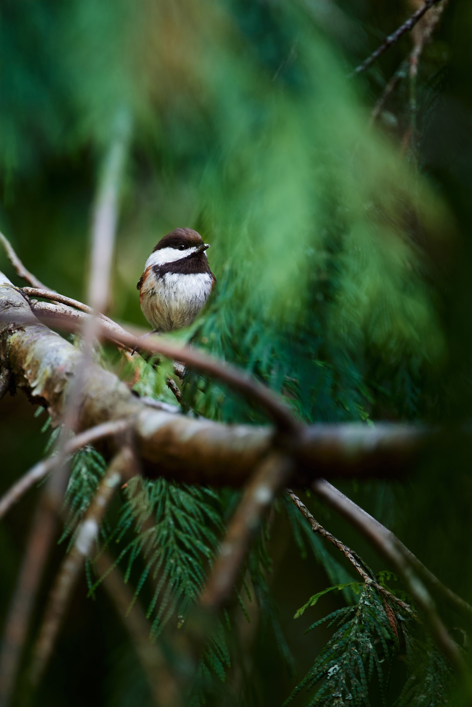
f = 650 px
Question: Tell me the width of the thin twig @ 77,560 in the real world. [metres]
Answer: 0.011 m

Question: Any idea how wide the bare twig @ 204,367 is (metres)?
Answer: 0.010 m

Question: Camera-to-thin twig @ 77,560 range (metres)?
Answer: 0.397 m

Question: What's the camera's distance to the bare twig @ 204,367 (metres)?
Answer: 0.423 m

